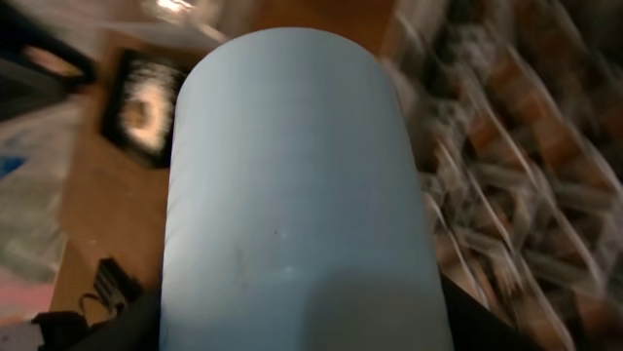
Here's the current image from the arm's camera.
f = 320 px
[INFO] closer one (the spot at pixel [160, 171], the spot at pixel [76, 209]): the spot at pixel [160, 171]
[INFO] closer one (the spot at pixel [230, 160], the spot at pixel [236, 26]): the spot at pixel [230, 160]
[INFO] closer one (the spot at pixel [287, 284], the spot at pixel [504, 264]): the spot at pixel [287, 284]
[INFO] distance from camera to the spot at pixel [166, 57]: 59.3cm
